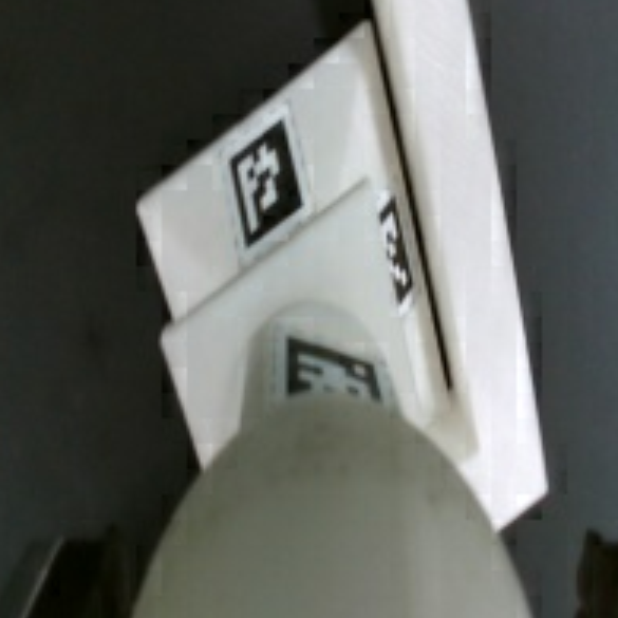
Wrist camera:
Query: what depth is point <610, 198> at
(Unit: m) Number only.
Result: 0.185
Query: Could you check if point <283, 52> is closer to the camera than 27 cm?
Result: yes
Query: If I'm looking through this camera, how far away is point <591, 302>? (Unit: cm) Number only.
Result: 19.2
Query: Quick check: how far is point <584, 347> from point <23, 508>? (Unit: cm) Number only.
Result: 22.0
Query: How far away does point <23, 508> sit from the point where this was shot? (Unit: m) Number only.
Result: 0.195
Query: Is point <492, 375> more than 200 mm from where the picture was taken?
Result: no
